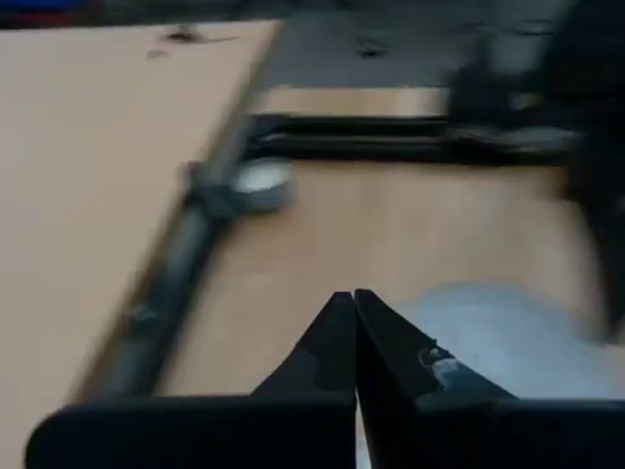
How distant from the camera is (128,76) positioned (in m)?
0.742

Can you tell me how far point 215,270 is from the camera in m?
0.423

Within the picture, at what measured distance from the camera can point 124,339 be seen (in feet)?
1.258

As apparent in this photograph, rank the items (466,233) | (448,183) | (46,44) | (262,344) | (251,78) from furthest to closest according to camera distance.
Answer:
(46,44) → (251,78) → (448,183) → (466,233) → (262,344)

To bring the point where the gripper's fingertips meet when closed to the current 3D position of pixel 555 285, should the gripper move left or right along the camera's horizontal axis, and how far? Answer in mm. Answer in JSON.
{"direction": "right", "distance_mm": 209}

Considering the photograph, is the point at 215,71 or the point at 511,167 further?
the point at 215,71

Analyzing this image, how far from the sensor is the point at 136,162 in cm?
55.8

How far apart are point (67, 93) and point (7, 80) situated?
0.161 m

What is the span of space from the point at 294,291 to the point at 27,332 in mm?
248

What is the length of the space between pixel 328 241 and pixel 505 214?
0.623 feet

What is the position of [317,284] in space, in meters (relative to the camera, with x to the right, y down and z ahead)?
(0.004, 0.048, 0.401)

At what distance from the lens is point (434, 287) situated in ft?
1.272

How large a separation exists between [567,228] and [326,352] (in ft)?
1.429

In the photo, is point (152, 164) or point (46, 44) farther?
point (46, 44)

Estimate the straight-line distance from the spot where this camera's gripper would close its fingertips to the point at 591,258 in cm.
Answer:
12.9

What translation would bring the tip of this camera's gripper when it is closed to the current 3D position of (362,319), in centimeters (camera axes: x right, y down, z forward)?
(-0.1, -0.2, -2.2)

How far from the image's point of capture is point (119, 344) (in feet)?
1.259

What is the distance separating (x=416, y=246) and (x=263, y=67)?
20.19 inches

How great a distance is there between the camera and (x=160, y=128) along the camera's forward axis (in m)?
0.611

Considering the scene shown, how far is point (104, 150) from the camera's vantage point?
0.582 m

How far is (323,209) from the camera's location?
0.470m

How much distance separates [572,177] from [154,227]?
1.332ft

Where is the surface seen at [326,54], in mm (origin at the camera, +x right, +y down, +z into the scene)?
(76, -1011, 2366)

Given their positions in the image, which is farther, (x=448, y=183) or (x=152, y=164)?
(x=152, y=164)

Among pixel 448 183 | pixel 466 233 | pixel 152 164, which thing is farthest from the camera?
pixel 152 164

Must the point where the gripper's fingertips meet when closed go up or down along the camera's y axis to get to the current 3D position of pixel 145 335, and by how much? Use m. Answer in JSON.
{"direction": "down", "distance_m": 0.067}

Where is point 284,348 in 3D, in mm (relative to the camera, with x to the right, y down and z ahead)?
(-24, 97, 357)
